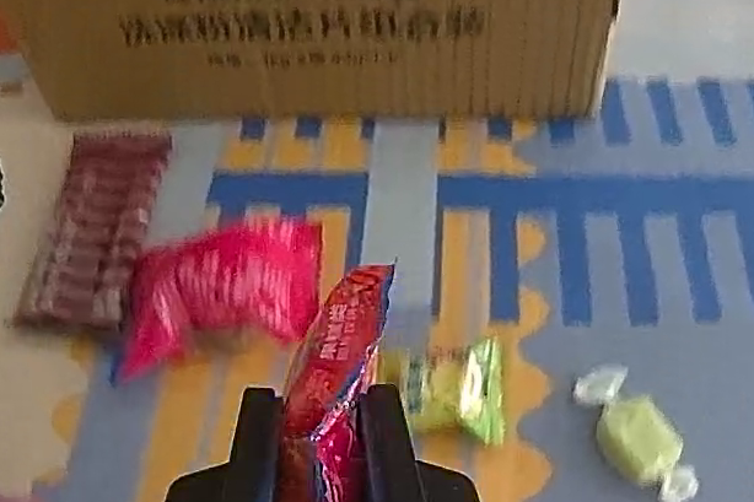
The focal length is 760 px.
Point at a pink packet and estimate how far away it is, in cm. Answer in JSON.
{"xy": [256, 271], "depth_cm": 23.3}
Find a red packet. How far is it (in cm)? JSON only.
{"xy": [317, 498], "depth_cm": 9.7}
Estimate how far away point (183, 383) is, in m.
0.244
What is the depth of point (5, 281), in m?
0.281
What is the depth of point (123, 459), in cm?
22.9
